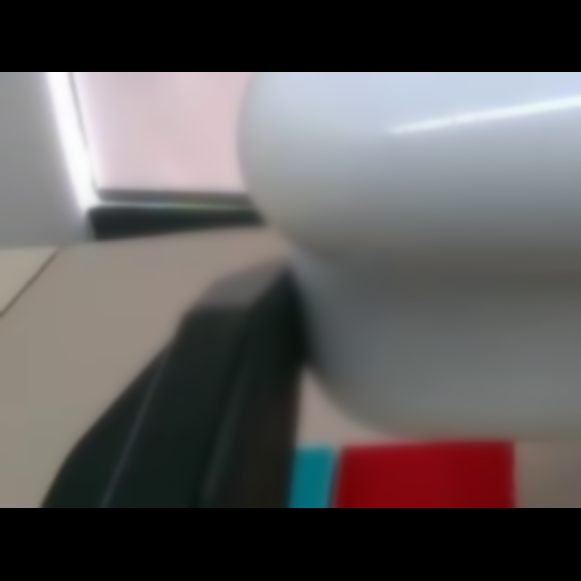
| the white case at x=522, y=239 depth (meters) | 0.073 |
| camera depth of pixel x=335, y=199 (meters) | 0.076 |
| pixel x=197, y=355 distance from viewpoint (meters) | 0.079 |
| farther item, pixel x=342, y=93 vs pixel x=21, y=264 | pixel x=21, y=264 |
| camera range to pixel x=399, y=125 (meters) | 0.073 |
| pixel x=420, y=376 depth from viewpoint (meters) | 0.093 |
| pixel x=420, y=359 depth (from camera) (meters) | 0.092 |
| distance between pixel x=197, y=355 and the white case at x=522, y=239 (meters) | 0.032 |
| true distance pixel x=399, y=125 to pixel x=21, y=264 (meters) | 0.681 |
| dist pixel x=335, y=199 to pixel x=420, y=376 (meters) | 0.027 |
